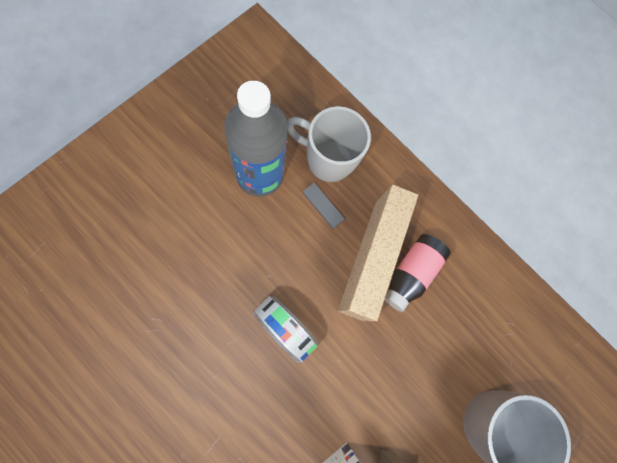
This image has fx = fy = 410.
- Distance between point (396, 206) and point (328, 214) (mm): 106
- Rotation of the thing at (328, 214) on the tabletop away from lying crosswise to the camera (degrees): 51
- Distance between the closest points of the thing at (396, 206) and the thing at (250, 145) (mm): 135
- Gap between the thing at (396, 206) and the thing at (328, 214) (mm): 34
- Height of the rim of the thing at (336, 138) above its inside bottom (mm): 81
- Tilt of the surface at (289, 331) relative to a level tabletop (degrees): 5
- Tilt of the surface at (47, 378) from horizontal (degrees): 0
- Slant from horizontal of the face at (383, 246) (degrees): 0
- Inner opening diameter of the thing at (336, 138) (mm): 70
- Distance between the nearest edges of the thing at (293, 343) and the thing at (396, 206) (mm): 48
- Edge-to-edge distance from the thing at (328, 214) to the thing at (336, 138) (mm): 10
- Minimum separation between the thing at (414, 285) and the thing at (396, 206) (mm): 13
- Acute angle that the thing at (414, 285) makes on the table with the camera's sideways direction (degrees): 52
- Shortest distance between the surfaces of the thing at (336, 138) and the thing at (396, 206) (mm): 50
